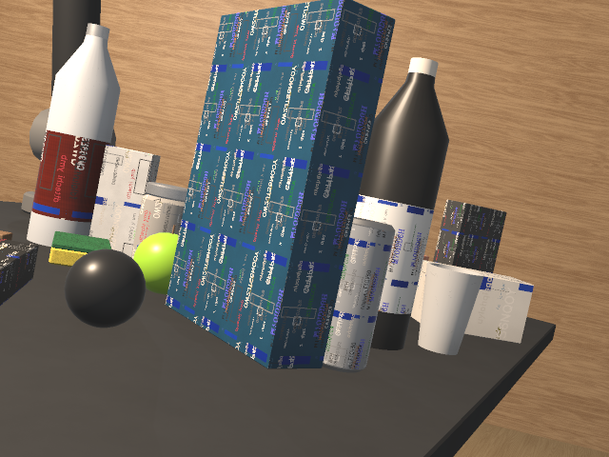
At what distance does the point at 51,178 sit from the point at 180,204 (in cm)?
22.6

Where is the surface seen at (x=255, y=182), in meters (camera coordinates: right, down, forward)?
(-0.044, -0.041, 0.596)

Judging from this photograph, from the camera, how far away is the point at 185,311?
0.668m

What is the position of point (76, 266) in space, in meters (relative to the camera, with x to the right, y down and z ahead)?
(-0.188, 0.031, 0.550)

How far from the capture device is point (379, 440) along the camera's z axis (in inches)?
17.30

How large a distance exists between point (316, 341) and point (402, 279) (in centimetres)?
16.5

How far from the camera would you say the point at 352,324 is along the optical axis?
0.580 metres

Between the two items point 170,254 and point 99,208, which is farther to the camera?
point 99,208

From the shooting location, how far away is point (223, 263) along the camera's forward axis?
2.042 feet

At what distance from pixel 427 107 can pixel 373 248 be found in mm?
205

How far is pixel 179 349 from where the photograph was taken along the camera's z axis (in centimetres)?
55.1

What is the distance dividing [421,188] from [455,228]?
301 millimetres

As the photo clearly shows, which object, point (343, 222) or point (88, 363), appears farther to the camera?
point (343, 222)

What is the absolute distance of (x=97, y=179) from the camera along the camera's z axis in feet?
3.072

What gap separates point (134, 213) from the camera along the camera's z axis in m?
0.923

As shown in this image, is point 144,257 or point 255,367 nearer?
point 255,367

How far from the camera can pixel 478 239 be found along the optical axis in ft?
3.257
